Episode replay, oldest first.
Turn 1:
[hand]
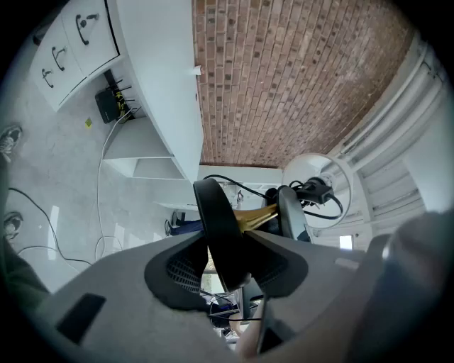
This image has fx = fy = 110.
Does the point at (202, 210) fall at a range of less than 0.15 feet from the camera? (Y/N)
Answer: N.
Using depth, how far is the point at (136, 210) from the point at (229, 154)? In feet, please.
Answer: 4.5 feet.
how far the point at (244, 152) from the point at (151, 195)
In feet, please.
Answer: 4.6 feet.
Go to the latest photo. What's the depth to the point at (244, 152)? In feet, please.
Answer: 4.6 feet.
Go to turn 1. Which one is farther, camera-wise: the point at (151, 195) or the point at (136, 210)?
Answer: The point at (151, 195).
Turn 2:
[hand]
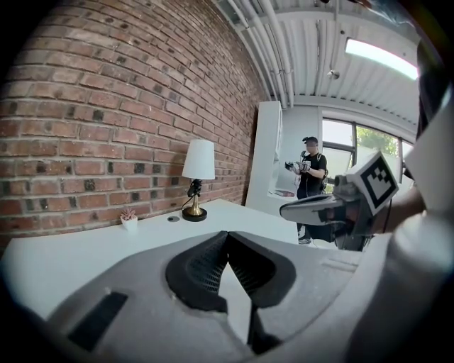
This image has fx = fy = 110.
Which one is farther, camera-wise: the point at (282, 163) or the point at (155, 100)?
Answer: The point at (282, 163).
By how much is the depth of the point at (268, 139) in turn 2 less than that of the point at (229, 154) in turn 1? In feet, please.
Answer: 0.9 feet.
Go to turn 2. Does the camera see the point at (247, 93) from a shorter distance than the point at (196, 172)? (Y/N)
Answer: N.
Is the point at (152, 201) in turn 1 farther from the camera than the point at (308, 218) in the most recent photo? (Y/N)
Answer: Y.
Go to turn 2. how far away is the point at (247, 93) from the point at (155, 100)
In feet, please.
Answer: 3.5 feet.
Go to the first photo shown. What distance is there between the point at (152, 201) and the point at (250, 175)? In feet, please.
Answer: 4.7 feet.
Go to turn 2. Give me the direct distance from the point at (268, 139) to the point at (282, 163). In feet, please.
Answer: 4.4 feet.
